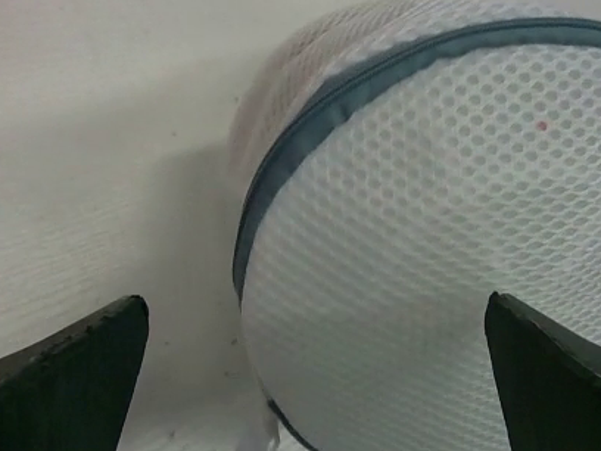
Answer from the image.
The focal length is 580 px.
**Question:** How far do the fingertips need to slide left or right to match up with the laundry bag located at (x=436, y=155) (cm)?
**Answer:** For the laundry bag located at (x=436, y=155): 2.9 cm right.

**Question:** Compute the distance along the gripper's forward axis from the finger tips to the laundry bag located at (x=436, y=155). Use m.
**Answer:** Still 0.027 m.

